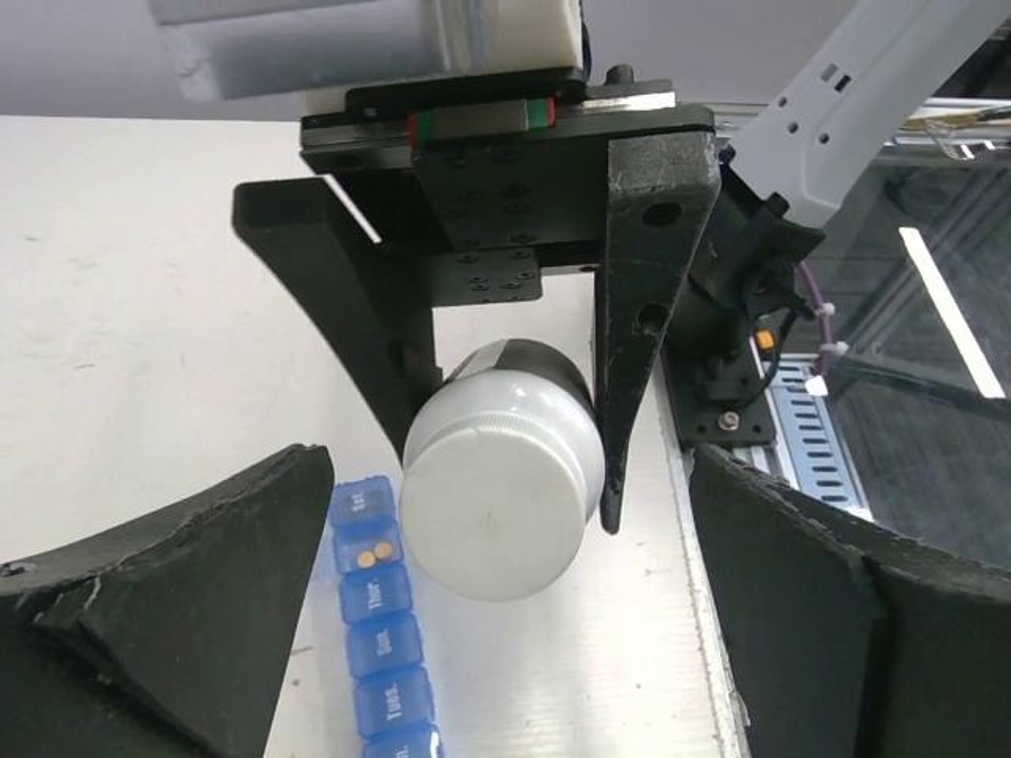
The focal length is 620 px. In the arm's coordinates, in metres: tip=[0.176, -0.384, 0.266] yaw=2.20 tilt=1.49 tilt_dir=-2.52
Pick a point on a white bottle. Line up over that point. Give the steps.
White bottle: at (503, 454)
Where the gripper would land: (506, 460)
Offset right in the picture ≈ -0.001 m
Offset up in the picture ≈ -0.010 m
Picture right, in the arm's axes = (cos(yaw), sin(yaw)) = (cos(2.20), sin(2.20)) = (-0.589, 0.808)
Picture up, in the arm's axes = (-sin(yaw), cos(yaw)) = (-0.808, -0.589)
Move = offset right × picture right + offset up × picture up = -0.001 × (-0.589, 0.808) + (-0.010) × (-0.808, -0.589) = (0.009, 0.005) m
Target = tip + move = (0.176, -0.384) + (0.009, 0.005) = (0.185, -0.379) m
Length of the move = √(0.009² + 0.005²) = 0.010 m
Lined up already (within 0.02 m)? 0.010 < 0.02, so yes
